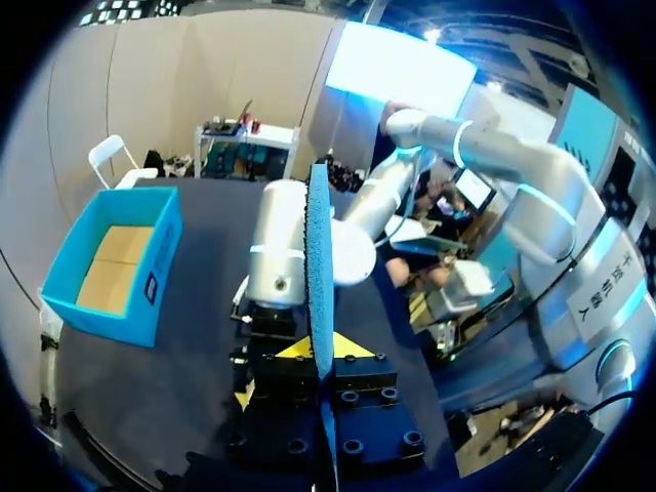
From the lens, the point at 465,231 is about 235 cm away.
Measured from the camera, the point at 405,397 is 40 cm away.
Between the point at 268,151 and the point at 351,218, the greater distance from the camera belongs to the point at 268,151.
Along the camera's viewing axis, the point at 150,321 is 31 cm out.
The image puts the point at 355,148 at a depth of 193 cm.
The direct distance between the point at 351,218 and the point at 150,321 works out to 48 cm.
